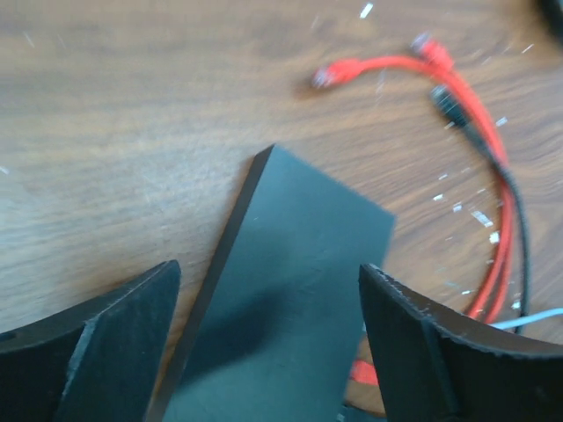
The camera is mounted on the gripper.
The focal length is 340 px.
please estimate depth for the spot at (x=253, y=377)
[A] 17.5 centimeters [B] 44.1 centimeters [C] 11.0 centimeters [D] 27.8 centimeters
A
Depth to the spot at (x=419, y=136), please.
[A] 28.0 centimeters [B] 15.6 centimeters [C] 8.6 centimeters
A
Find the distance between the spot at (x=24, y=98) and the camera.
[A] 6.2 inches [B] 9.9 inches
A
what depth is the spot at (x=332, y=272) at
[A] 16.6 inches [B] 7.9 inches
B
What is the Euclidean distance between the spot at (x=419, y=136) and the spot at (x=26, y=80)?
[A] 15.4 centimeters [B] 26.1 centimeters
B
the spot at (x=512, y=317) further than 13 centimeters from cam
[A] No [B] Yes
B
